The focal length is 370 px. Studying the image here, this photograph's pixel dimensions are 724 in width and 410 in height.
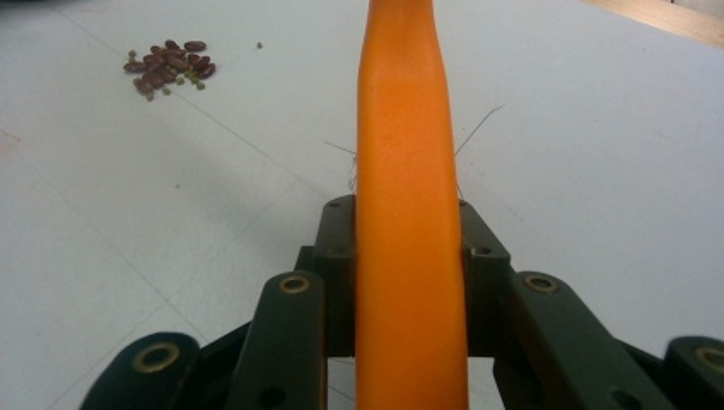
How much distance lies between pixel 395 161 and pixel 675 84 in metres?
0.302

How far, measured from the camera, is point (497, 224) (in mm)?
204

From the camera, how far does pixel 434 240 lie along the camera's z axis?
77mm

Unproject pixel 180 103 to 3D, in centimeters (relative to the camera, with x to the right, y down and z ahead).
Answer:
(-12.1, -6.7, 24.6)

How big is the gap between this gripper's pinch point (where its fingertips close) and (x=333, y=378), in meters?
0.089

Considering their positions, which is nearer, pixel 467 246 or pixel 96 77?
pixel 467 246

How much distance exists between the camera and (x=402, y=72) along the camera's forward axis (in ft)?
0.300

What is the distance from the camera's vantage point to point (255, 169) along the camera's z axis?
21.9 cm

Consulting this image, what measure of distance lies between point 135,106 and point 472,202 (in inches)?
8.78

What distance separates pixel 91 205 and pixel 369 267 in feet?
0.643

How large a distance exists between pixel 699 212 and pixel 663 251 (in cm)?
4.0

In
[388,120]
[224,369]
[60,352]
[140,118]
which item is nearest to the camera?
[224,369]

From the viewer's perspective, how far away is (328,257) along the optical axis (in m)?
0.077

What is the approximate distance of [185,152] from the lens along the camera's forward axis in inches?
8.81

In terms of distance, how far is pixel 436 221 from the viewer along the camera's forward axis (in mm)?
79

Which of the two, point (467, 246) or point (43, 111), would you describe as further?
point (43, 111)

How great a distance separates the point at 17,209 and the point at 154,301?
101 millimetres

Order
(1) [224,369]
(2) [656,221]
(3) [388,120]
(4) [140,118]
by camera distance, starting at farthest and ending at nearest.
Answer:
(4) [140,118] > (2) [656,221] > (3) [388,120] > (1) [224,369]

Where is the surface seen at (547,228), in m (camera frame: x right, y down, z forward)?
(0.102, 0.013, 0.203)

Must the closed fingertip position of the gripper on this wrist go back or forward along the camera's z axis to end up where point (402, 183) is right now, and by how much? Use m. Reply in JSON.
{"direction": "back", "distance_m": 0.031}

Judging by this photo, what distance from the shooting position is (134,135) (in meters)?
0.230

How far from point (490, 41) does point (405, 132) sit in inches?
9.90

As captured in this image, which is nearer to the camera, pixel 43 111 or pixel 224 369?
pixel 224 369

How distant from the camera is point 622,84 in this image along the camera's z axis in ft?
0.884

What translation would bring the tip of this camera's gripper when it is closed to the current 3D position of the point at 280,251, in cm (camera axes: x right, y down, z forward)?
(-5.0, 1.8, 7.9)

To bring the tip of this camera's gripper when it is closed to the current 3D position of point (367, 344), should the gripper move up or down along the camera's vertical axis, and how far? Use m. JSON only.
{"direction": "down", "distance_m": 0.021}

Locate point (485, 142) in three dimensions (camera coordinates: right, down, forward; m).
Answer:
(0.079, -0.039, 0.235)
